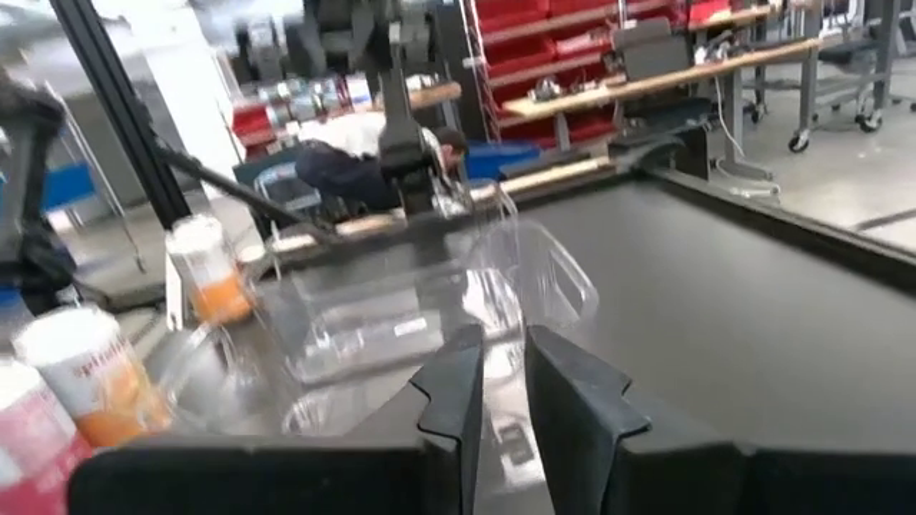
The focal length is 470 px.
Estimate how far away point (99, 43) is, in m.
0.60
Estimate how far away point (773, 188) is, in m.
2.92
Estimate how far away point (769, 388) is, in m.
0.31
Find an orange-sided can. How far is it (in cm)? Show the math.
Position in the image: (198, 251)
Endpoints: (186, 218), (227, 321)
Size in pixels = sqrt((227 - 186)^2 + (321 - 218)^2) = 111 px
Actual size: about 14.6 cm
Distance from the camera = focal length * actual size / size in pixels = 470 * 14.6 / 111 = 61.8 cm
